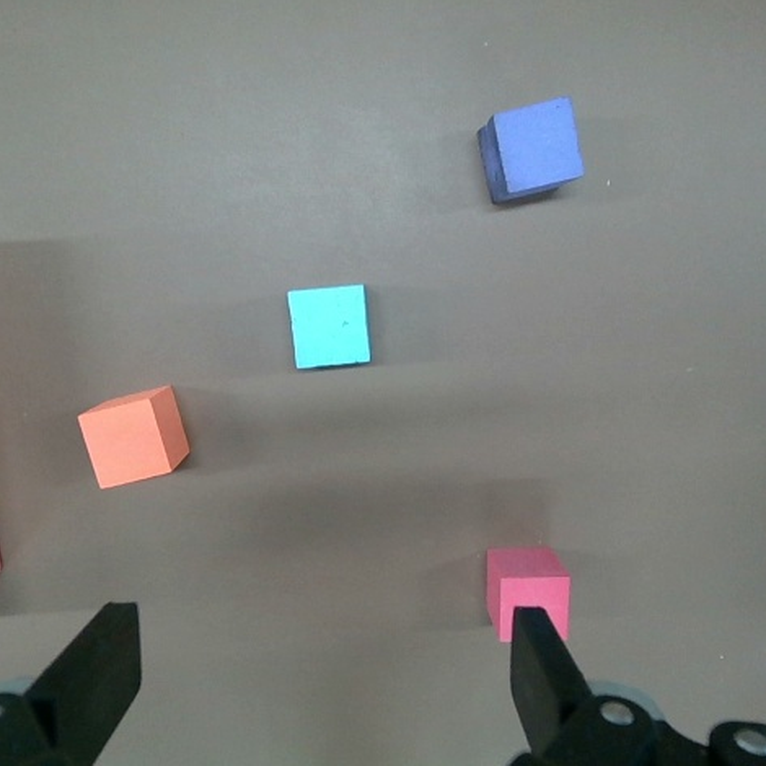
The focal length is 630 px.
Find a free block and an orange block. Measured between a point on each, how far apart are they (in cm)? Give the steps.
Free block: pixel (528, 145), depth: about 46.3 cm
Orange block: pixel (132, 432), depth: about 49.6 cm
Offset in the image plane: about 37.1 cm
Depth offset = 49.6 - 46.3 = 3.3 cm
Distance = sqrt(offset in the image plane^2 + depth offset^2) = sqrt(37.1^2 + 3.3^2) = 37.2 cm
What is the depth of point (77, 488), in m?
0.566
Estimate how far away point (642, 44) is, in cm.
51.1
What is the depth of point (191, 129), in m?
0.516
